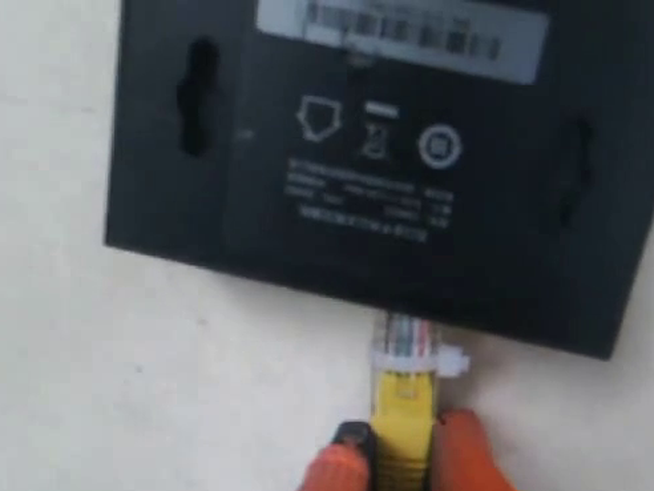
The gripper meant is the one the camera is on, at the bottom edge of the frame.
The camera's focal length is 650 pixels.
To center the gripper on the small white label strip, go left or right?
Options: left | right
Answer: right
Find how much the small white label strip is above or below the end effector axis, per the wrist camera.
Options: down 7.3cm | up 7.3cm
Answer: up 7.3cm
